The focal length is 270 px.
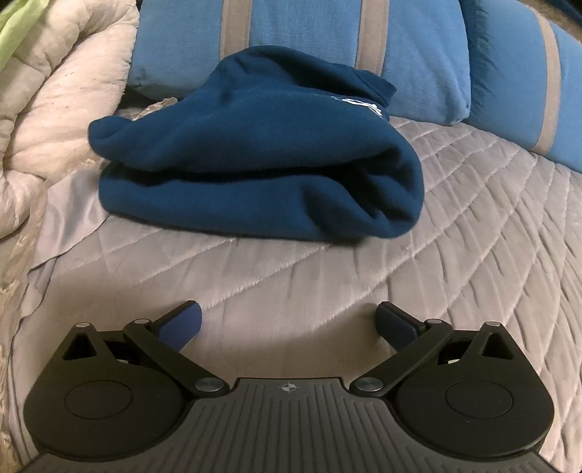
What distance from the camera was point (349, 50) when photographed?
0.311 metres

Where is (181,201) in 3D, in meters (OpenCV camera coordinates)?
(-0.075, -0.029, 0.177)

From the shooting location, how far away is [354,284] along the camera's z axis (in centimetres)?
16.0

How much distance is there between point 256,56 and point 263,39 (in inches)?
1.77

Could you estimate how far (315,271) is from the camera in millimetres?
168

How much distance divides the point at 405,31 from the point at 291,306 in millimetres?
416

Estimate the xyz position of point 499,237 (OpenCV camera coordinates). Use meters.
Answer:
(0.183, -0.005, 0.182)

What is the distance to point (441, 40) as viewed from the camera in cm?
28.4

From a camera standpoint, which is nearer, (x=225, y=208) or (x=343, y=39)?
(x=225, y=208)

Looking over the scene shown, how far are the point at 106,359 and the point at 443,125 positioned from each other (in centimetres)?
49.5

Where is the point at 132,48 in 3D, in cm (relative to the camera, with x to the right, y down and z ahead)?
(-24.2, -30.2, 28.4)

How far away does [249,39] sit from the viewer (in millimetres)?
305

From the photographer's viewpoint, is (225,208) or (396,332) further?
(225,208)

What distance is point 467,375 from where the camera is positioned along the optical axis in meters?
0.057

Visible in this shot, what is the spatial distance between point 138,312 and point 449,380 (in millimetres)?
160

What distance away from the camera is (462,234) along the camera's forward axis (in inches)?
7.33

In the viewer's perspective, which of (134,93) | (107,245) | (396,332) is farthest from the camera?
(134,93)

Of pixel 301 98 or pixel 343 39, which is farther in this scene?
pixel 343 39

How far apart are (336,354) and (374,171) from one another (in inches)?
4.10

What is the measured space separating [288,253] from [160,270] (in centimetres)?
8.8

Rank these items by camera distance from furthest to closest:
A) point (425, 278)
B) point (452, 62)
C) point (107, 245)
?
point (452, 62)
point (107, 245)
point (425, 278)

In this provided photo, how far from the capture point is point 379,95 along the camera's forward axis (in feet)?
1.009

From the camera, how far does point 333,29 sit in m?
0.294
